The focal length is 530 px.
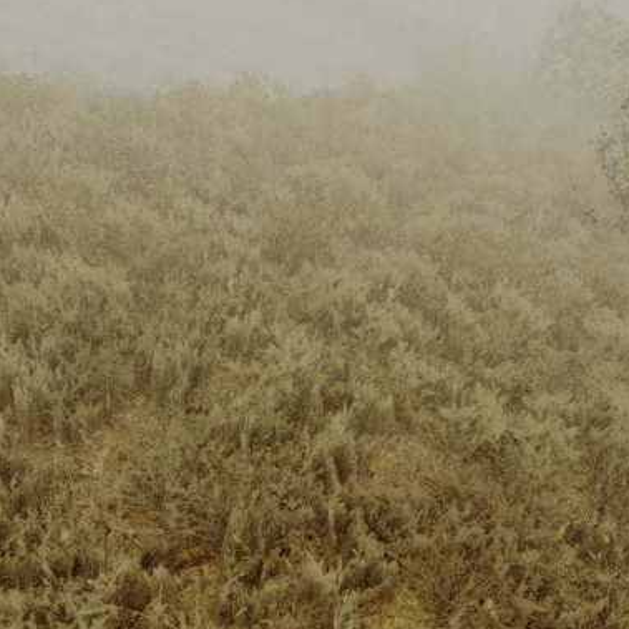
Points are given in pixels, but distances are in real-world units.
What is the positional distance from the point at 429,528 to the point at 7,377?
9.22ft

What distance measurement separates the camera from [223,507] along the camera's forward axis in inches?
117

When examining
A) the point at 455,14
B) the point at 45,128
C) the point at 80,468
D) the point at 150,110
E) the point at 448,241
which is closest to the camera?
the point at 80,468

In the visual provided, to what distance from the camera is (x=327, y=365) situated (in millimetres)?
3968

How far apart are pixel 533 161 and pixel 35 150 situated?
30.4 ft

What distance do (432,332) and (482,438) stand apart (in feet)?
5.60

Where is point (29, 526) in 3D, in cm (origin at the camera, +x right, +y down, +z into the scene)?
(-137, 104, 295)

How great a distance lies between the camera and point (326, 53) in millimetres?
19533

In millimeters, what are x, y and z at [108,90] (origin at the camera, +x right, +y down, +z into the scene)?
(-3576, -4021, 9910)

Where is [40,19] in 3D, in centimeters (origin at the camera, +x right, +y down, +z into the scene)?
(-673, -746, 1412)

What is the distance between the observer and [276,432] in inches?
144

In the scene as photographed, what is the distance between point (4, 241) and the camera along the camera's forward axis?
5.00 metres

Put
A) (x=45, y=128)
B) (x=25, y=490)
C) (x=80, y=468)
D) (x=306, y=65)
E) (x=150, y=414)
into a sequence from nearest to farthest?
(x=25, y=490) < (x=80, y=468) < (x=150, y=414) < (x=45, y=128) < (x=306, y=65)

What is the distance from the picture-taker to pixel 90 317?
14.1 feet

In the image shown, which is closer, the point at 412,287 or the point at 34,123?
the point at 412,287

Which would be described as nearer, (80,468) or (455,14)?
(80,468)

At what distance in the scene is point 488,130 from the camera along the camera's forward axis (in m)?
12.2

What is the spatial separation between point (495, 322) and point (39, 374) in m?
3.53

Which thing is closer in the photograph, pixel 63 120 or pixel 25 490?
pixel 25 490

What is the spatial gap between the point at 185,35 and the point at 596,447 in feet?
56.1

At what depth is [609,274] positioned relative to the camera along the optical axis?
5.90 m

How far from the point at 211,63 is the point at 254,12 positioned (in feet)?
45.1

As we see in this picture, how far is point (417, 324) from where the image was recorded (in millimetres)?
4628
